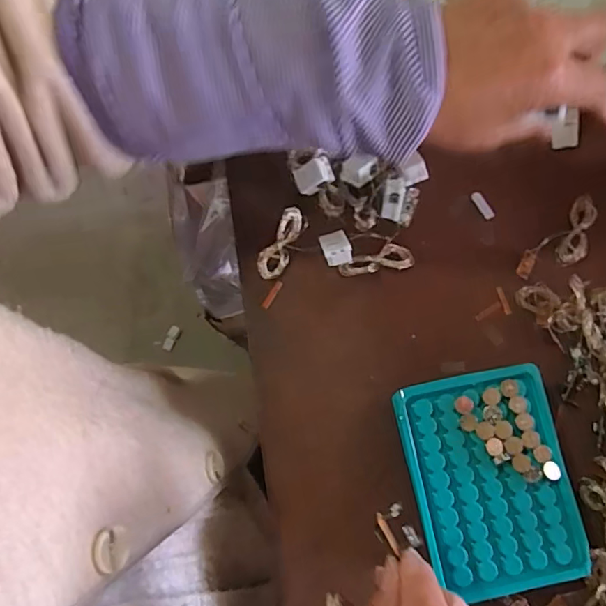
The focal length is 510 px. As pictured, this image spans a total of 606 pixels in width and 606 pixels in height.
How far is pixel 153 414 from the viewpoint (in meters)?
0.325

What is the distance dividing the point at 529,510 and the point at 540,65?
0.255 meters

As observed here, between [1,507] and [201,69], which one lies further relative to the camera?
[201,69]

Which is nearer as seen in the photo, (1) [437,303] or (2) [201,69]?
(2) [201,69]

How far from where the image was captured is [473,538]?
292mm

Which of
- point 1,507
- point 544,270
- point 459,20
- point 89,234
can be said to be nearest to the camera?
point 1,507

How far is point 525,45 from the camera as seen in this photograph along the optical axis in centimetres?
27.3

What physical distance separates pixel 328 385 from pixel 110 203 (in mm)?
1037

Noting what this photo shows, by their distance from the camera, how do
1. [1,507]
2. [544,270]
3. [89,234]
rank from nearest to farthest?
[1,507]
[544,270]
[89,234]

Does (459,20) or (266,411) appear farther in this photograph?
(266,411)

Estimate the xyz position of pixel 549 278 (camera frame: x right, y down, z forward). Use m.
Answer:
(0.184, -0.018, 0.364)

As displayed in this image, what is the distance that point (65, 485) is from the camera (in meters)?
0.241

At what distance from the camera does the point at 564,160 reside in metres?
0.397

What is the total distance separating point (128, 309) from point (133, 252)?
137 mm

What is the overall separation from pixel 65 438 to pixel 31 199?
165 millimetres

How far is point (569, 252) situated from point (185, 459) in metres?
0.310

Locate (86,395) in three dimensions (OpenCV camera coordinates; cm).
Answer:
(-11.1, 4.9, 27.4)

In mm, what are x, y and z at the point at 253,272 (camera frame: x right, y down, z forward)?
(-35, -21, 392)

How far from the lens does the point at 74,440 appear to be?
251 mm

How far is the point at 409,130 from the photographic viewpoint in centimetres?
28.1

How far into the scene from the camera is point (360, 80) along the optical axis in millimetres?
271

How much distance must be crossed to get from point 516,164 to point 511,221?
0.159ft

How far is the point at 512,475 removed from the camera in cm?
29.9
